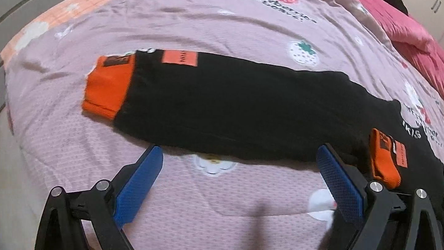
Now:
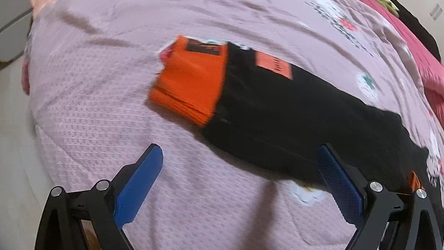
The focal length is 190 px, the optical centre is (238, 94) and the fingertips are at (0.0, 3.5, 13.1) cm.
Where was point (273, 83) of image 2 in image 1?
[179, 73]
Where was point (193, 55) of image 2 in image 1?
[108, 69]
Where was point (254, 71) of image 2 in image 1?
[159, 68]
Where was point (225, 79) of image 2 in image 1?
[131, 81]
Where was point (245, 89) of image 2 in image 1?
[148, 85]
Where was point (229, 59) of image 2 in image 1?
[135, 64]
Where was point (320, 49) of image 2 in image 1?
[240, 30]
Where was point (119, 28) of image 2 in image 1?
[61, 63]
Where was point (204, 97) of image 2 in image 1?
[114, 99]
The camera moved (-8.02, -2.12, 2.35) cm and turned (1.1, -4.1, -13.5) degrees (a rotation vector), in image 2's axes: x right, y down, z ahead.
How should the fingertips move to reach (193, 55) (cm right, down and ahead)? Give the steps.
Match in image 1: (108, 69)
Lens distortion: too large to triangulate
Depth ~ 15.7 cm
Right of the camera ~ -3.9 cm
Down from the camera ~ -3.3 cm
From the fingertips = (right, down, depth) - fingertips = (-3.9, -3.3, 15.7) - (0.0, 3.5, 13.1) = (-3.9, -6.8, 2.6) cm
Between the fingers? no
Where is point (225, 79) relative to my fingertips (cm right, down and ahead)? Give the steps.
Match in image 1: (131, 81)
Lens distortion: too large to triangulate
Depth ~ 15.9 cm
Right of the camera = (x - centre x) * depth / focal length = (225 - 238) * 15.9 / 190 = -1.1 cm
Down from the camera = (y - centre y) * depth / focal length = (79 - 94) * 15.9 / 190 = -1.3 cm
From the fingertips = (right, down, depth) - fingertips = (-1.1, -1.3, 15.9) - (0.0, 3.5, 13.1) = (-1.1, -4.8, 2.8) cm
Between the fingers? no
